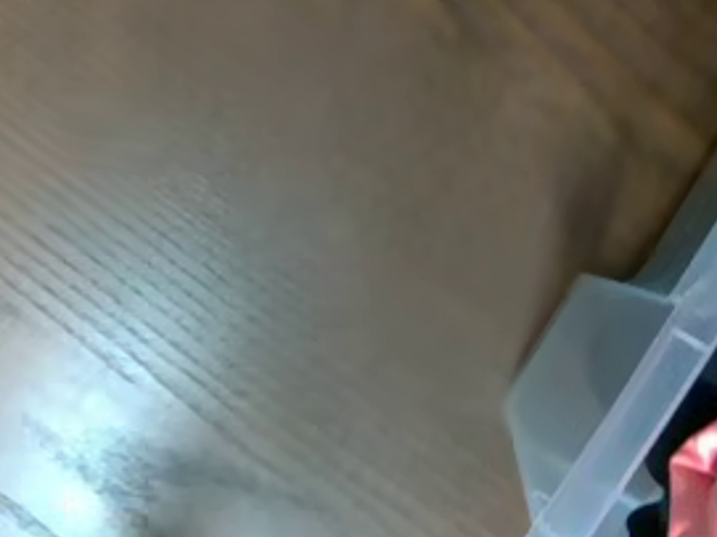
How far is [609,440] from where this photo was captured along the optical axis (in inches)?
8.13

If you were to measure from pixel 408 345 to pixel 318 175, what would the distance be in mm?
75

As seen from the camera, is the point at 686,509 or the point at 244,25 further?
the point at 244,25

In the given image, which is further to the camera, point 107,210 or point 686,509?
point 107,210

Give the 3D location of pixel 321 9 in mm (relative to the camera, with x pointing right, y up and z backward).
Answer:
(-14, 96, -315)

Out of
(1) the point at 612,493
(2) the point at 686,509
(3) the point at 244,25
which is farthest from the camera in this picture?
(3) the point at 244,25

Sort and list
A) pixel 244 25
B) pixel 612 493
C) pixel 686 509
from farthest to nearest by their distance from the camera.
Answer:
pixel 244 25 > pixel 686 509 > pixel 612 493

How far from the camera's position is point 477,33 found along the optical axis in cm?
31.8

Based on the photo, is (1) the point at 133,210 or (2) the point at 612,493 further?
(1) the point at 133,210

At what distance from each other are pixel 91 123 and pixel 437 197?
0.135m

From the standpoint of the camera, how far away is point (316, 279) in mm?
333

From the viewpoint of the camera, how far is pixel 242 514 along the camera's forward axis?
0.349 meters

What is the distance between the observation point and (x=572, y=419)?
0.324 metres

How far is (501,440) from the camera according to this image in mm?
346

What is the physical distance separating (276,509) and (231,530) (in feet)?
0.067

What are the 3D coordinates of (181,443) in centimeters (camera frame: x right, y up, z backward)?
(-7.1, -6.9, -34.3)

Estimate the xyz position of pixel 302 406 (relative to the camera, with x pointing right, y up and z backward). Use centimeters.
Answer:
(-2.2, -5.4, -34.2)

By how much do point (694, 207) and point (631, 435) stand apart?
148 mm

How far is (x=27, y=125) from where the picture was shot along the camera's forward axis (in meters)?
0.320

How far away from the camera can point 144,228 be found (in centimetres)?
32.8

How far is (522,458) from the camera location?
0.344 metres

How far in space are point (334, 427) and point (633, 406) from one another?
0.525 feet

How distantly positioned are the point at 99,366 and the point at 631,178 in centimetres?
21.8
